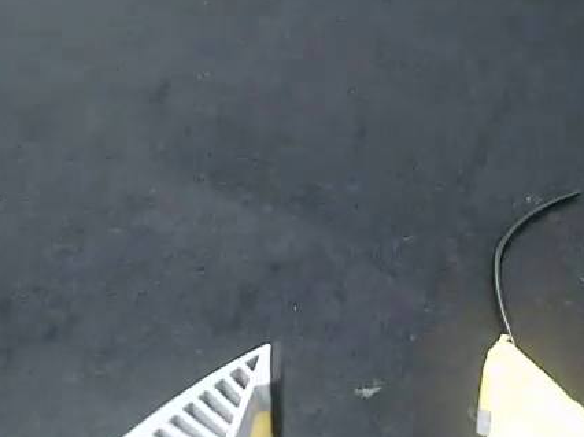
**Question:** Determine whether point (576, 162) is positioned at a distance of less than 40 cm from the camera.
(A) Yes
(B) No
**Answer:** (A) Yes

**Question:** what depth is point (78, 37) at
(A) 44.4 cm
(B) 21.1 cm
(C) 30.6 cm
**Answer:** (C) 30.6 cm

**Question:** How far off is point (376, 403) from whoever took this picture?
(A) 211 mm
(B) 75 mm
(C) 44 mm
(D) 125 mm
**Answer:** (A) 211 mm

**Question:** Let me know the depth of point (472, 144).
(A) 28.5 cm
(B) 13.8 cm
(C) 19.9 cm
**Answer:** (A) 28.5 cm

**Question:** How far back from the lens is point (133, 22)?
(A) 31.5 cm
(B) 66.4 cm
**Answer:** (A) 31.5 cm

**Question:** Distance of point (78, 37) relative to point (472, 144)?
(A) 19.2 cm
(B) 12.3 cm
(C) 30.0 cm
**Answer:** (A) 19.2 cm

